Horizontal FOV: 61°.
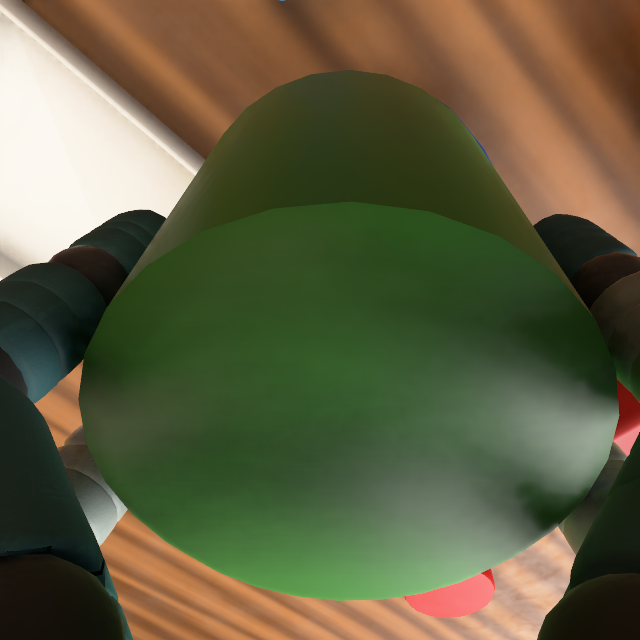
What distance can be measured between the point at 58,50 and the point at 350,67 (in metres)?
0.18

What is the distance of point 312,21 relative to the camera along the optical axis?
332 millimetres

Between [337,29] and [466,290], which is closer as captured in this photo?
[466,290]

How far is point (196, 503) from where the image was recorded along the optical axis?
91mm

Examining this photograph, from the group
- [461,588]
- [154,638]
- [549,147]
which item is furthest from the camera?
[154,638]

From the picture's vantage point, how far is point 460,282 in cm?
6.7

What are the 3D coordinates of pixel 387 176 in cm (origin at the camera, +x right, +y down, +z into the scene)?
(0.9, -2.0, 7.5)

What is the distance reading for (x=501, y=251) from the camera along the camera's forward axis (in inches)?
2.66

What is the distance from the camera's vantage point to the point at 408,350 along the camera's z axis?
7.2cm

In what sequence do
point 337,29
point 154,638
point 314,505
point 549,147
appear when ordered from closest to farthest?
point 314,505 < point 337,29 < point 549,147 < point 154,638

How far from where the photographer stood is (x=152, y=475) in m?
0.09

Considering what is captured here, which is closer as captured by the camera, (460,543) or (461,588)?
(460,543)

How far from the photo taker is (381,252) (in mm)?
66

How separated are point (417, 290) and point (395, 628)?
2.450 feet

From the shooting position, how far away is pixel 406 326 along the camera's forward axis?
6.9cm

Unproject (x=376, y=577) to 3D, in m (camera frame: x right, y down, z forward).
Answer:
(0.010, 0.048, 0.100)

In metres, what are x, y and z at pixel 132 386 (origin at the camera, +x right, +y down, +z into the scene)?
(-0.027, 0.009, 0.077)

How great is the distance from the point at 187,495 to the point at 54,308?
3.7 cm

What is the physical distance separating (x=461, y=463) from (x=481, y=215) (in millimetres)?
37

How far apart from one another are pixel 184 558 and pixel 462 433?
63.4 centimetres

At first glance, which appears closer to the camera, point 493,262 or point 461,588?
point 493,262

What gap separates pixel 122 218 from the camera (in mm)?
110

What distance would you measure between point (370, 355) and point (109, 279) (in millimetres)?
52
